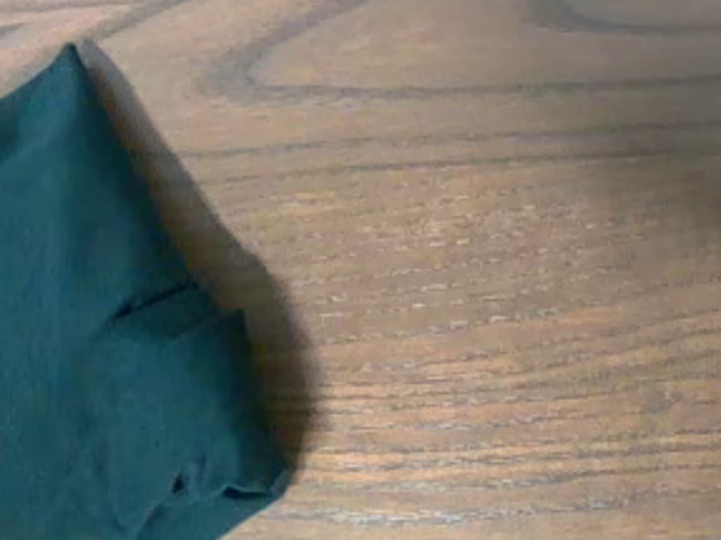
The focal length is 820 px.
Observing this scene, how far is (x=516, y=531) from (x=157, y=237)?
0.175 m

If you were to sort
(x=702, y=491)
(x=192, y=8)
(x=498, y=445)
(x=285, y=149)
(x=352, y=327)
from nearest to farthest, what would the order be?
1. (x=702, y=491)
2. (x=498, y=445)
3. (x=352, y=327)
4. (x=285, y=149)
5. (x=192, y=8)

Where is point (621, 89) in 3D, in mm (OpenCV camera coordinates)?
(98, -67, 302)

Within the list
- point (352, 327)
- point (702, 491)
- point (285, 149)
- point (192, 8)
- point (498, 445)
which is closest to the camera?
point (702, 491)

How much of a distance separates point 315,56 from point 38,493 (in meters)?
0.200

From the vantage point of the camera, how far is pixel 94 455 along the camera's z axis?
0.298 m

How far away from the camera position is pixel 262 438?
0.293 metres

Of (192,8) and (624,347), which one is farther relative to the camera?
(192,8)

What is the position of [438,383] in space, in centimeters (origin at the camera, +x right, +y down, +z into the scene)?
(2.9, 4.1, 29.3)

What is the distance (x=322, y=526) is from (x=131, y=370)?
0.293ft

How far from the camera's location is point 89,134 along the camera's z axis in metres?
0.343

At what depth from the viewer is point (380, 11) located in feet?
1.112

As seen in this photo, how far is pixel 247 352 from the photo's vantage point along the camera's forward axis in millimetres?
310

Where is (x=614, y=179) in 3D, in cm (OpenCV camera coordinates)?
(9.3, -3.3, 29.4)

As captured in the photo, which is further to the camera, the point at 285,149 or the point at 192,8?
the point at 192,8

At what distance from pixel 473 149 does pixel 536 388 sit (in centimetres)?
9.4

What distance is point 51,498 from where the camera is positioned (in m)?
0.300

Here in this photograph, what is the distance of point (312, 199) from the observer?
1.069 ft

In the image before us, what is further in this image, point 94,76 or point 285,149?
point 94,76

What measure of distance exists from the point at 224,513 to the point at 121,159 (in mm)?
148

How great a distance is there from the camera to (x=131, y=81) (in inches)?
14.34

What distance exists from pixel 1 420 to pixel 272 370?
0.108m

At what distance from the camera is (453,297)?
30.0 cm
